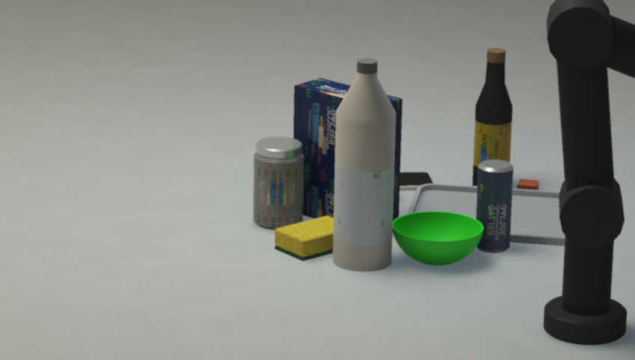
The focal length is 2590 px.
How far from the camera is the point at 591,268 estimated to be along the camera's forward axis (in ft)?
11.70

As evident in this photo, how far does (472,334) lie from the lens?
361.0 cm

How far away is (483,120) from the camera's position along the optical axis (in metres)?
4.17

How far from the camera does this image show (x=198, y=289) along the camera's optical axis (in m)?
3.75

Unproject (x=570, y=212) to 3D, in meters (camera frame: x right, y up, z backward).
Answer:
(0.345, -0.044, -3.528)

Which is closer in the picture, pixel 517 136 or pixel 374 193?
pixel 374 193

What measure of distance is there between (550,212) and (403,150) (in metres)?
0.39

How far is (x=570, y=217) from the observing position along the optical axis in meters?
3.53

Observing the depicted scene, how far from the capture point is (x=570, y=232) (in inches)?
139.22

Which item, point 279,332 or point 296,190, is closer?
point 279,332

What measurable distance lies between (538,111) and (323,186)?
0.74 metres

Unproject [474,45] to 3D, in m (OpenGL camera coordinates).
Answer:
(0.307, 0.263, -5.068)

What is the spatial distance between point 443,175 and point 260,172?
0.42m

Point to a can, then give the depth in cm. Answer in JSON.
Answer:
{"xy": [494, 205], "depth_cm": 390.1}

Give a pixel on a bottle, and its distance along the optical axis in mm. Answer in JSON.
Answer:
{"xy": [364, 174], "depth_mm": 3793}

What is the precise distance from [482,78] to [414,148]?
46.5 cm

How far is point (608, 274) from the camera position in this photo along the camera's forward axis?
3.58 metres

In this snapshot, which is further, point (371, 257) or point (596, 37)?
point (371, 257)

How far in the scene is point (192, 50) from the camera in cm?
499.2
